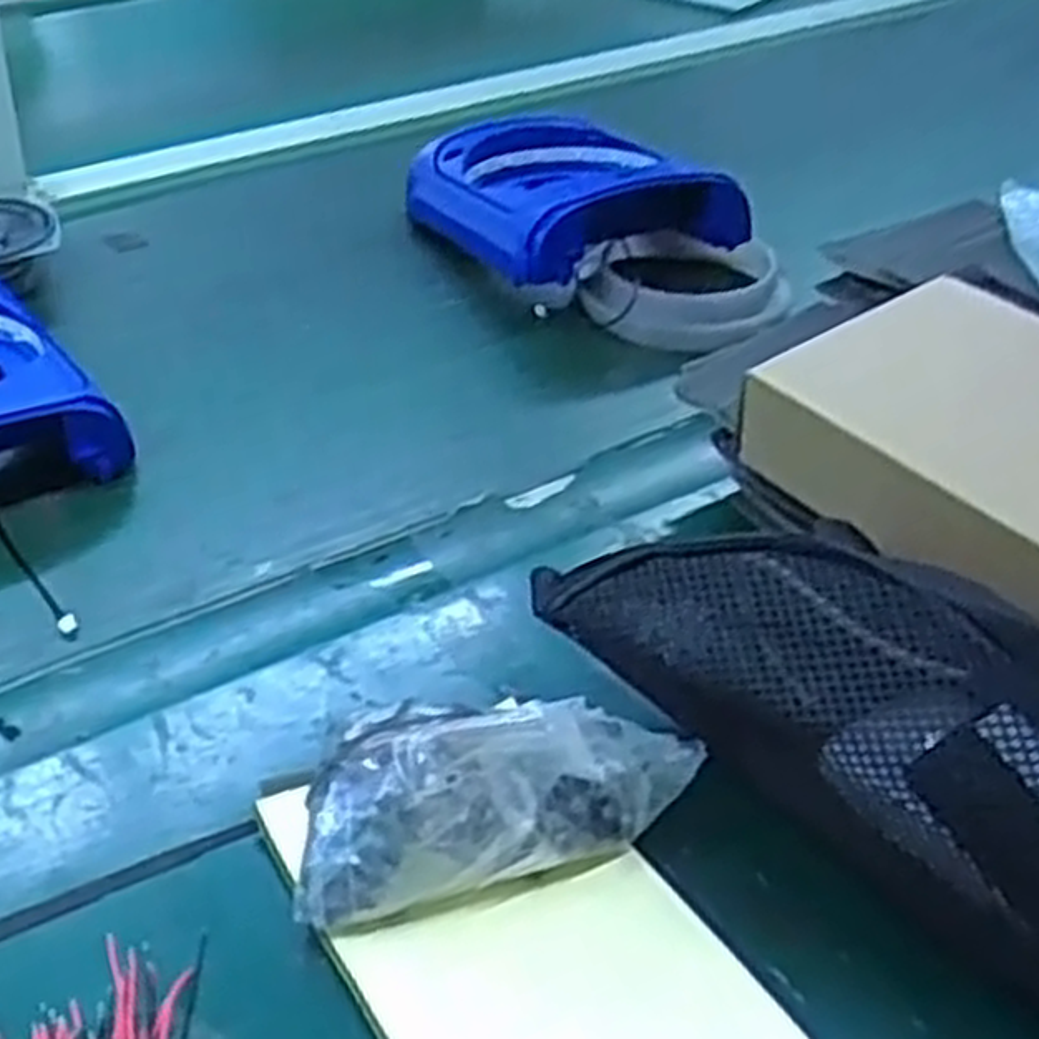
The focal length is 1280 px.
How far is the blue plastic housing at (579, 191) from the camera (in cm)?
90.0
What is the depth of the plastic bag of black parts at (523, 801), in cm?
48.5
